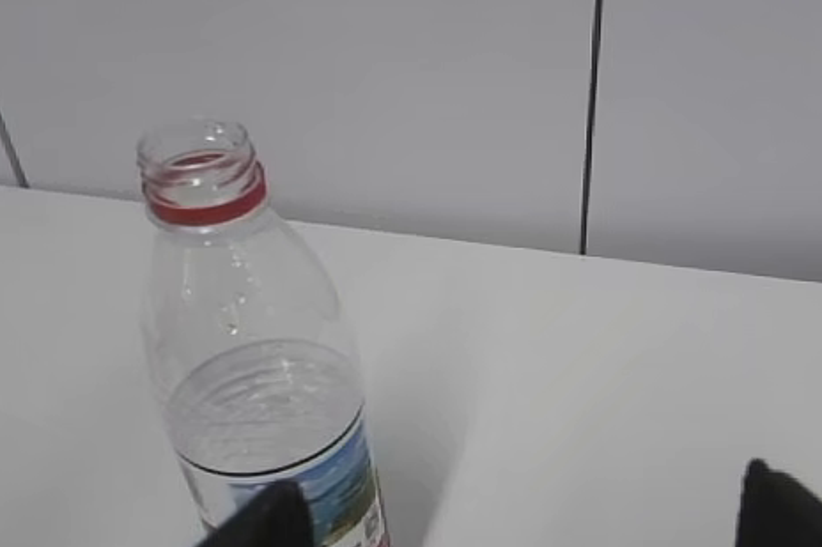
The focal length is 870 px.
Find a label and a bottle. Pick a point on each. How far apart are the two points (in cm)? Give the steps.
Label: pixel (339, 482), depth ≈ 29.0 cm
Bottle: pixel (248, 340), depth ≈ 24.8 cm
Gap across the image ≈ 5.0 cm
Depth gap = 29.0 - 24.8 = 4.2 cm
Total distance = √(gap across the image² + depth gap²) = √(5.0² + 4.2²) = 6.5 cm
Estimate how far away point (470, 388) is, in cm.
47.7
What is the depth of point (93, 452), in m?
0.441
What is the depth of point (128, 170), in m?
0.622
